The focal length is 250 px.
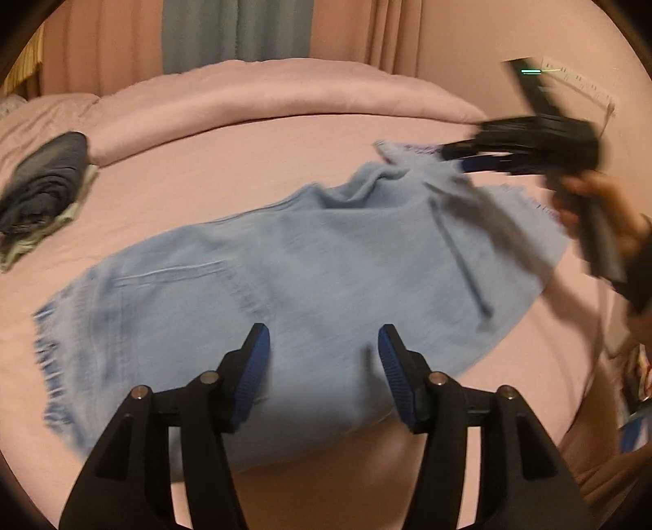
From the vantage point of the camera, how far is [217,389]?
0.249 ft

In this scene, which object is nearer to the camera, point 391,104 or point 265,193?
point 265,193

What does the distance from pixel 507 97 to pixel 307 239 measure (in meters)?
1.27

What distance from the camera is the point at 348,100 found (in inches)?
16.84

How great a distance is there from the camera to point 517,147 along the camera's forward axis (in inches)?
5.79

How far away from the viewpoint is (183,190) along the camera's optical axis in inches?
10.03

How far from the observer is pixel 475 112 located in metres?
0.61

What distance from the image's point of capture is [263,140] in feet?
1.15

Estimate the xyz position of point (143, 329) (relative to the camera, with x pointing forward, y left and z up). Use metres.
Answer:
(0.137, 0.126, -0.042)

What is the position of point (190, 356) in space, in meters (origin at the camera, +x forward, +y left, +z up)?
(0.135, 0.085, -0.055)

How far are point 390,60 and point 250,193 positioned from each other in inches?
52.18

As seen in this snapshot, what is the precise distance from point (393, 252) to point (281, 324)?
0.10 metres

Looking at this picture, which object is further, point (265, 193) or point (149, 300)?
point (265, 193)

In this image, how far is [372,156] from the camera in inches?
13.92

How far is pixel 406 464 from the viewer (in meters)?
0.12

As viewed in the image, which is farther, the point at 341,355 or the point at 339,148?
the point at 339,148

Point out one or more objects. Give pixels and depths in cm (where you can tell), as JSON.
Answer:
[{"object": "pants", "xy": [310, 285]}, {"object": "pink bed", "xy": [245, 163], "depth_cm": 30.5}]
